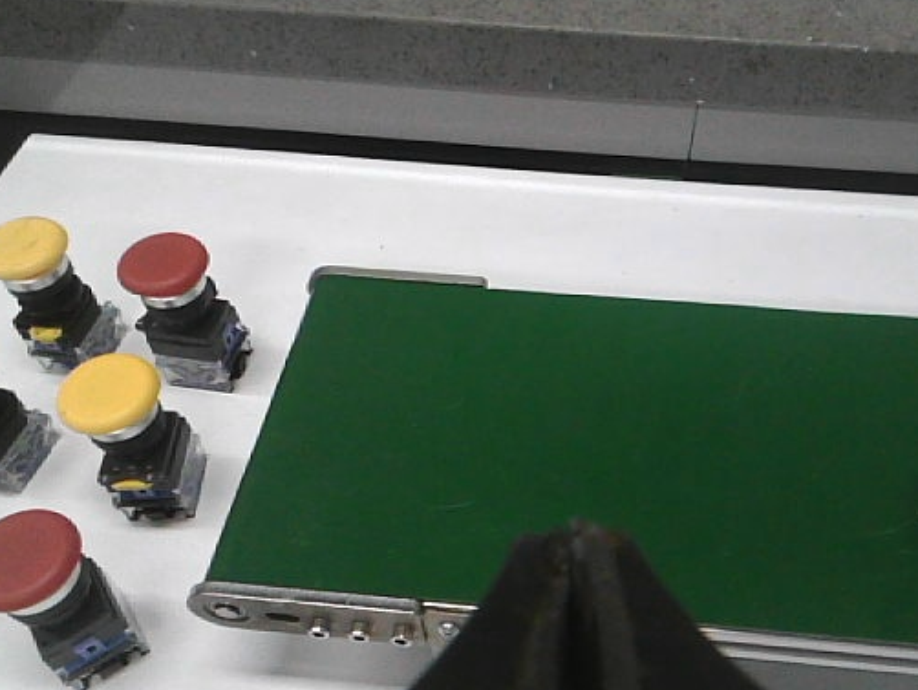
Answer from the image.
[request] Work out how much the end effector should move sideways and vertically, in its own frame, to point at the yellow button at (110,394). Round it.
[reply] 17 cm left, then 5 cm down
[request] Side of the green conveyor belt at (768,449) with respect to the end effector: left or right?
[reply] right
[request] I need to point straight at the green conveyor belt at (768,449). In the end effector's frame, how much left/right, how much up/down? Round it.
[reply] 8 cm right, then 7 cm down
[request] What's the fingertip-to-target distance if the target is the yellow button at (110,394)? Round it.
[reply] about 29 cm
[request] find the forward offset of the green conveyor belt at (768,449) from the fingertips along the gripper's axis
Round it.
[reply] about 22 cm
